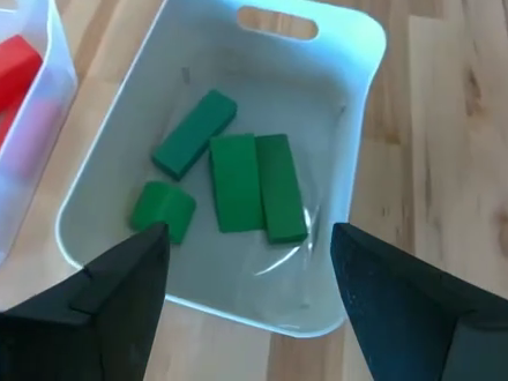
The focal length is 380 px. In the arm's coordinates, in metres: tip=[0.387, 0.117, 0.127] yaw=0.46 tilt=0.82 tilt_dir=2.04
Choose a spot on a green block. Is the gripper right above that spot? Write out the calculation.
Green block: at (178, 151)
Going straight down, the gripper lands at: (243, 308)
Offset right in the picture ≈ -0.044 m
Offset up in the picture ≈ 0.102 m
Picture right, in the arm's axes = (cos(yaw), sin(yaw)) = (cos(0.46), sin(0.46)) = (0.896, 0.444)
Picture up, in the arm's axes = (-sin(yaw), cos(yaw)) = (-0.444, 0.896)
Move = offset right * picture right + offset up * picture up = -0.044 * (0.896, 0.444) + 0.102 * (-0.444, 0.896) = (-0.085, 0.072) m
Target = tip + move = (0.387, 0.117) + (-0.085, 0.072) = (0.302, 0.189) m
Distance to move = sqrt((-0.085)^2 + 0.072^2) = 0.111 m
Lined up (within 0.02 m)? 0.111 >= 0.02, so no
